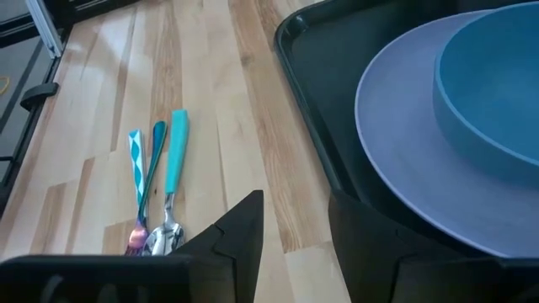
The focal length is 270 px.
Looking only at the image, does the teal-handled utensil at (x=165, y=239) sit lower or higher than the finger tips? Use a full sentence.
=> The teal-handled utensil at (x=165, y=239) is lower in the image.
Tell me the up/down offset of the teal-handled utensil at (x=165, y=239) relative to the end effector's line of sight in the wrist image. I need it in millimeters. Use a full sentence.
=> In the wrist camera image, the vertical offset of the teal-handled utensil at (x=165, y=239) from the gripper's pointing line is 109 mm down.
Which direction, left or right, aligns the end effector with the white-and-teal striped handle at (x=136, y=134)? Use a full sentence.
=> With the gripper as reference, the white-and-teal striped handle at (x=136, y=134) sits to the left.
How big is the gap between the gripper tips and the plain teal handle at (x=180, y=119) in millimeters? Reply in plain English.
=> Straight-line range from the fingertips to the plain teal handle at (x=180, y=119): 257 mm.
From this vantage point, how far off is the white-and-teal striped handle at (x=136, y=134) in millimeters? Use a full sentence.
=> The depth at the white-and-teal striped handle at (x=136, y=134) is 335 mm.
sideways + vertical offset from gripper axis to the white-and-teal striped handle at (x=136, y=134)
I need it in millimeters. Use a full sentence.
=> It's 176 mm left and 39 mm down in the gripper's frame.
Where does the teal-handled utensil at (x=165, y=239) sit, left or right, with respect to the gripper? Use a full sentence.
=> To bring the tool in line with the teal-handled utensil at (x=165, y=239), nudge it left.
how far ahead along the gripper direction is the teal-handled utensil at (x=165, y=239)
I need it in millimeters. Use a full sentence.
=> Measured along the approach axis, the fingertips are short of the teal-handled utensil at (x=165, y=239) by 116 mm.
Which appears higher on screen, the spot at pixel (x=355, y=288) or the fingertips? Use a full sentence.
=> The fingertips are higher in the 2D image.
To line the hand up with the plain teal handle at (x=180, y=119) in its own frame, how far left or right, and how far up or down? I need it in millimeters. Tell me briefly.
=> You'd move 119 mm left and 20 mm down.
